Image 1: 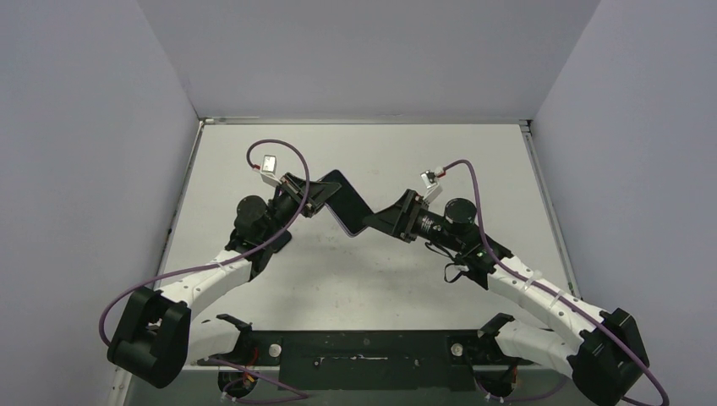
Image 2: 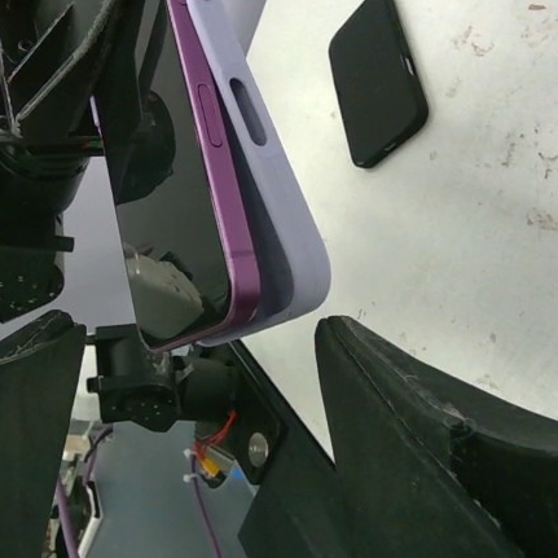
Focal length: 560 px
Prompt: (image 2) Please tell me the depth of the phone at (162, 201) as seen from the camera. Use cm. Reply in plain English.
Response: 16.3 centimeters, roughly.

